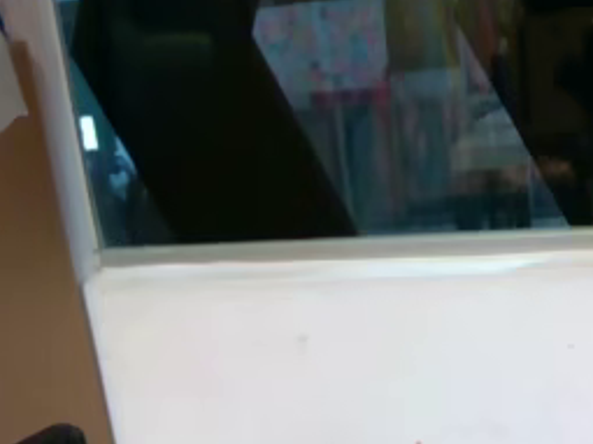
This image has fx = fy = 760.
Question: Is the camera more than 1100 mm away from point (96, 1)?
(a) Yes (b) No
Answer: b

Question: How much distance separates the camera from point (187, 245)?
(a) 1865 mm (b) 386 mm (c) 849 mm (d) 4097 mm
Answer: c

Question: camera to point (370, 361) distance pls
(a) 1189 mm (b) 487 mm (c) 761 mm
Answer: c

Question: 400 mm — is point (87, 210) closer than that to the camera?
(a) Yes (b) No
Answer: b

